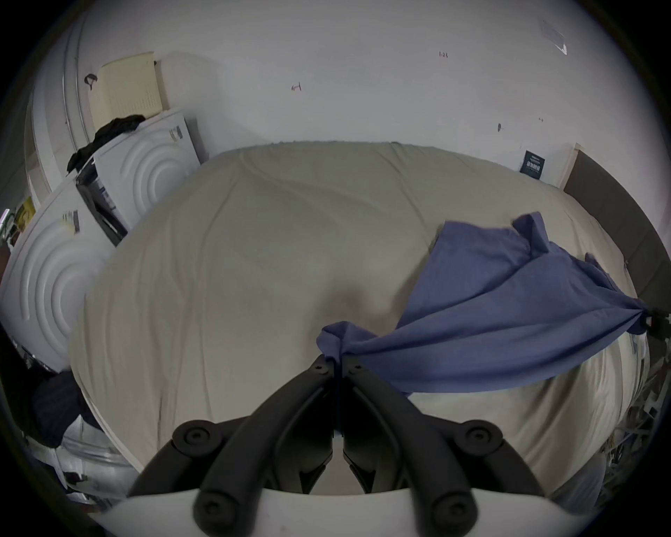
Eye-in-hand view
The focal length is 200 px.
the spot at pixel (197,236) depth (from camera): 13.6 in
camera depth of the spot at pixel (474,238): 10.5 in
the spot at pixel (495,200) depth estimate: 15.8 in
the spot at pixel (233,398) to the spot at pixel (474,238) straight line: 15.7 in
the spot at pixel (415,125) depth value: 27.5 in
front-most of the spot at pixel (233,398), the spot at pixel (264,255): the spot at pixel (233,398)
the spot at pixel (443,251) depth (from camera): 10.2 in
